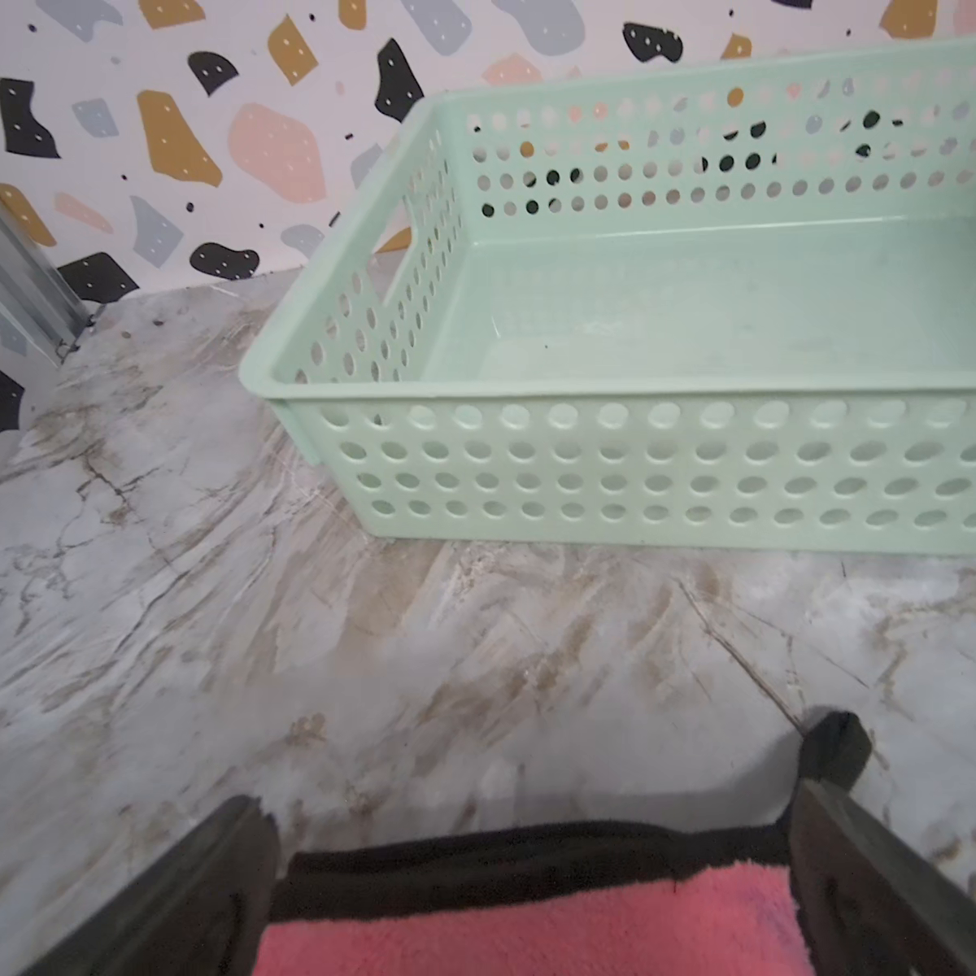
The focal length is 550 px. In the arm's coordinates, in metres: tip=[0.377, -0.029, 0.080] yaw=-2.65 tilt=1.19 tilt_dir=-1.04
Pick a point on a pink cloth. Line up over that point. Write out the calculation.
Pink cloth: pixel (714, 923)
Where the gripper would land: (559, 866)
Offset right in the picture ≈ 0.035 m
Offset up in the picture ≈ -0.012 m
Picture right, in the arm's axes = (cos(yaw), sin(yaw)) = (cos(-2.65), sin(-2.65)) = (-0.882, -0.472)
Picture up, in the arm's axes = (-sin(yaw), cos(yaw)) = (0.472, -0.882)
Move = offset right · picture right + offset up · picture up = 0.035 · (-0.882, -0.472) + (-0.012) · (0.472, -0.882) = (-0.037, -0.006) m
New position = tip + move = (0.377, -0.029) + (-0.037, -0.006) = (0.340, -0.035) m
Distance to move = √((-0.037)² + (-0.006)²) = 0.037 m
Lined up to begin with (within 0.02 m)? 0.037 ≥ 0.02, so no
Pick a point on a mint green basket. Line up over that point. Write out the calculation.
Mint green basket: pixel (795, 302)
Where the gripper would land: (559, 866)
Offset right in the picture ≈ 0.131 m
Offset up in the picture ≈ 0.234 m
Picture right, in the arm's axes = (cos(yaw), sin(yaw)) = (cos(-2.65), sin(-2.65)) = (-0.882, -0.472)
Picture up, in the arm's axes = (-sin(yaw), cos(yaw)) = (0.472, -0.882)
Move = offset right · picture right + offset up · picture up = 0.131 · (-0.882, -0.472) + 0.234 · (0.472, -0.882) = (-0.005, -0.268) m
New position = tip + move = (0.377, -0.029) + (-0.005, -0.268) = (0.372, -0.297) m
Distance to move = √((-0.005)² + (-0.268)²) = 0.268 m
Lined up to begin with (within 0.02 m)? 0.268 ≥ 0.02, so no
